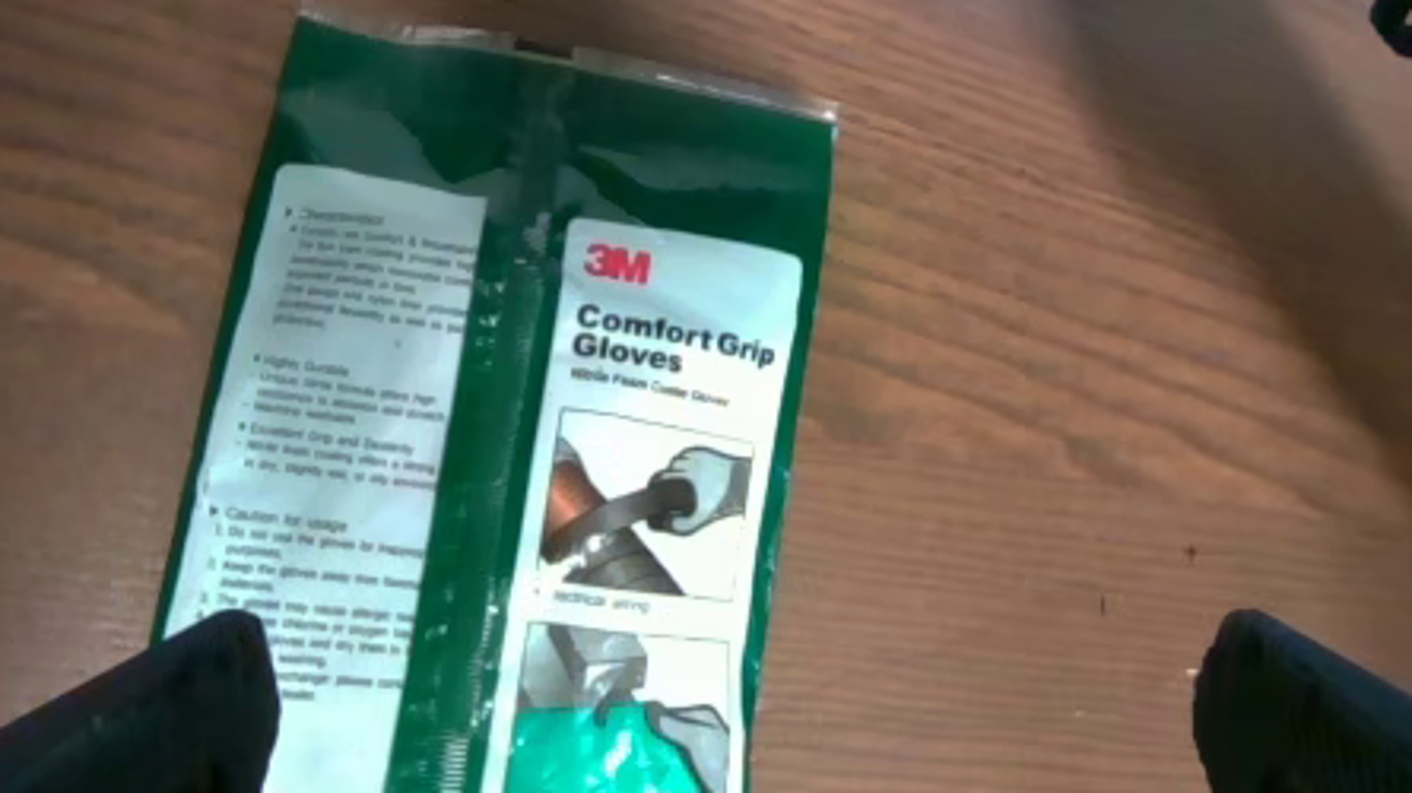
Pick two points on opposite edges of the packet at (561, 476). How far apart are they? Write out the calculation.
Actual size: about 13.3 cm
Edge pixels: (201, 430), (780, 504)
Apparent size = sqrt((780 - 201)^2 + (504 - 430)^2) = 584 px
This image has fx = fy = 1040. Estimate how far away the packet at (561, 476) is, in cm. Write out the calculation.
Distance from the camera = focal length * actual size / apparent size = 1040 * 13.3 / 584 = 23.7 cm
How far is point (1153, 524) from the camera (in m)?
0.317
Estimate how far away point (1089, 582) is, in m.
0.305
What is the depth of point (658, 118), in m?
0.259
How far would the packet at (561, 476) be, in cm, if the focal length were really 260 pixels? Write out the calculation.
Distance from the camera = focal length * actual size / apparent size = 260 * 13.3 / 584 = 5.9 cm
